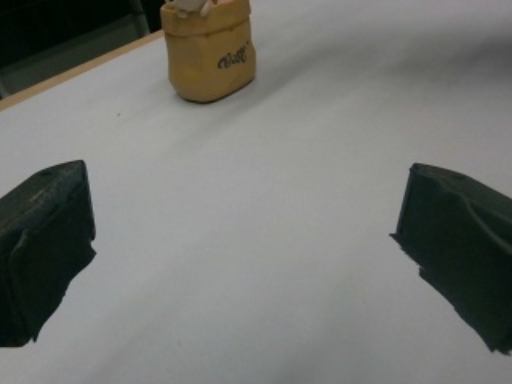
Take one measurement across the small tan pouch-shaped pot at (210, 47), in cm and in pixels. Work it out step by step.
Actual span ≈ 7.6 cm
Edge pixels: (168, 54), (252, 45)
Span in the image = √((252 − 168)² + (54 − 45)²) = 84 px
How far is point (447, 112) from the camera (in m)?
0.251
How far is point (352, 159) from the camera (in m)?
0.229
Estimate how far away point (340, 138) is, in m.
0.249
